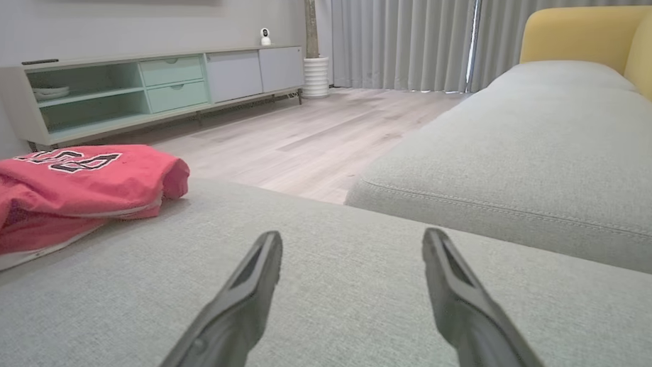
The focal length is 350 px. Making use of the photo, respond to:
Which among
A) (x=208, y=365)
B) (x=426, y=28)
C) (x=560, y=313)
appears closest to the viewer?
(x=208, y=365)

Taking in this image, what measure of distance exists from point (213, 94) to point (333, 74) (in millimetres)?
2063

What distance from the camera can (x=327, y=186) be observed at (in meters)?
1.401

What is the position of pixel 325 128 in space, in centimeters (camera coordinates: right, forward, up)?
(-0.3, 232.6, 35.3)

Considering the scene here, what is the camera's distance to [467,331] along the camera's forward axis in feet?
0.236

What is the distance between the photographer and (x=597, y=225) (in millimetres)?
382

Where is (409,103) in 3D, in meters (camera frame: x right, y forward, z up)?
(0.716, 3.042, 0.681)

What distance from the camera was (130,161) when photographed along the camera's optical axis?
0.395 metres

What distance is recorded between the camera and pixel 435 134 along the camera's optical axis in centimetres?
67.2

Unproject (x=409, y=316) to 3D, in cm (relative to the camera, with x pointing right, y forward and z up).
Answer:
(5.0, 20.1, -8.0)

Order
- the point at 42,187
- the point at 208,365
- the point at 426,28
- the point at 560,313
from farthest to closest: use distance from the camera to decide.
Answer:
the point at 426,28
the point at 42,187
the point at 560,313
the point at 208,365

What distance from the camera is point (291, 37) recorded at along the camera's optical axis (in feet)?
11.312

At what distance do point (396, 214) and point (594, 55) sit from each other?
7.690 feet

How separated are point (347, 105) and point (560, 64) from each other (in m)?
1.640

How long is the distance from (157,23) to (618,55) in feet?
9.417

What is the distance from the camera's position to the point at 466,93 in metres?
3.417

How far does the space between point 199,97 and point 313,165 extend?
1.157 meters

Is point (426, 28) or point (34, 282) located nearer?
point (34, 282)

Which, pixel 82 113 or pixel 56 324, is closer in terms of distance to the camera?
pixel 56 324

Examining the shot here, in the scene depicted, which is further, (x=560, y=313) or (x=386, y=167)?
(x=386, y=167)

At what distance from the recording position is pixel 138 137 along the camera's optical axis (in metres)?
2.370

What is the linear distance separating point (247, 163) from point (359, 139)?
666 millimetres

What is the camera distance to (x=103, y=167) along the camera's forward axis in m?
0.381
